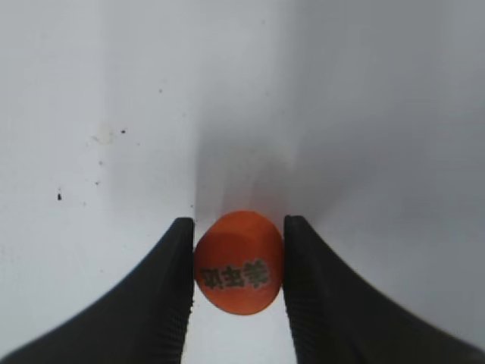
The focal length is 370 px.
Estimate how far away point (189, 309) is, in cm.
10.6
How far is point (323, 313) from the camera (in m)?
0.070
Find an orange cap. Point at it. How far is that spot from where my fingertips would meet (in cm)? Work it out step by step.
Where the fingertips would meet: at (240, 246), depth ≈ 12.1 cm
Orange cap: at (239, 262), depth ≈ 11.3 cm
Ahead = object depth − fingertip depth = 11.3 − 12.1 = -0.8 cm
Right of the fingertips ≈ 0.0 cm
Down from the fingertips ≈ 0.3 cm
Total distance = √(ahead² + right² + down²) = √((-0.8)² + 0.0² + 0.3²) = 0.9 cm
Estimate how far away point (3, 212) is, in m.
0.146
